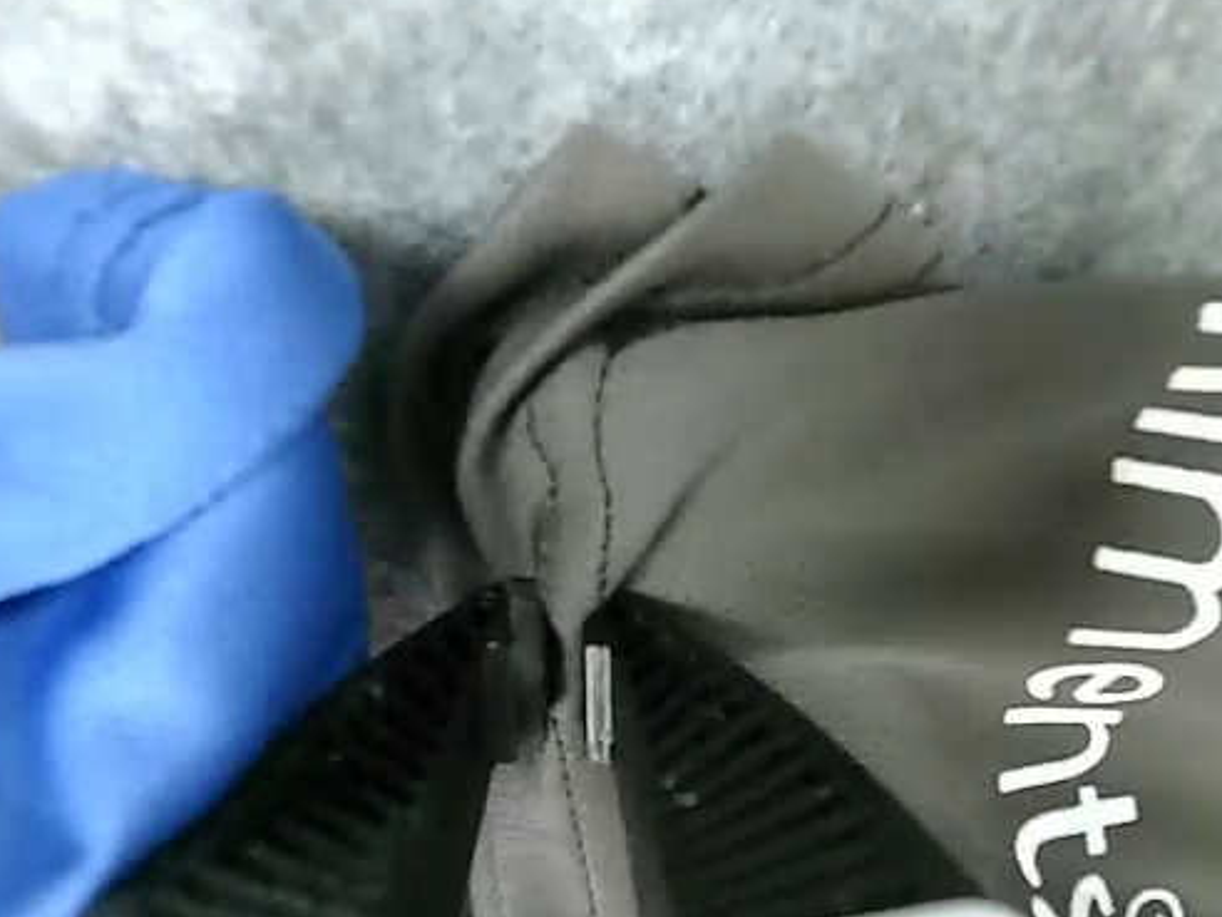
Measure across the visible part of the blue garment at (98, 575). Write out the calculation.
Real size ~ 5.6 cm
Edges: (98, 175), (98, 888)
Size in the image = 888 - 175 = 713 px
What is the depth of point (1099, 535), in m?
0.11
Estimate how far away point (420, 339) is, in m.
0.10
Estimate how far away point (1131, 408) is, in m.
0.11
